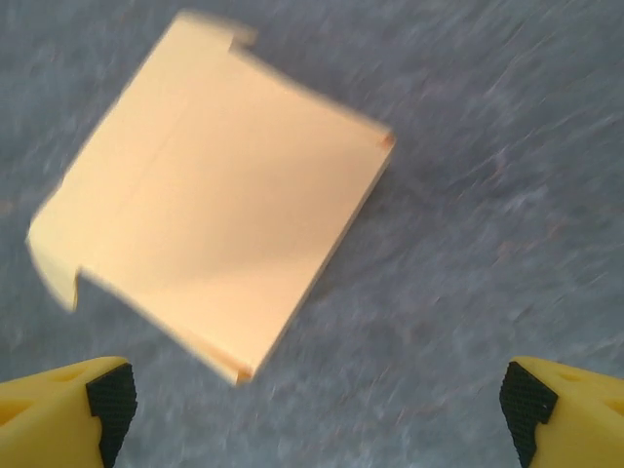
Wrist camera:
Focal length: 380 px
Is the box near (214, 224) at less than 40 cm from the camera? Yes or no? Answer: Yes
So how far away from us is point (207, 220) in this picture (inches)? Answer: 8 in
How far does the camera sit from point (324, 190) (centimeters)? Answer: 20 cm
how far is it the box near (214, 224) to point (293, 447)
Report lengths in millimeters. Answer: 138 mm
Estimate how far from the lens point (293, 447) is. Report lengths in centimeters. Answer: 22 cm
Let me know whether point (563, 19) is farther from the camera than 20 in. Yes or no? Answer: No
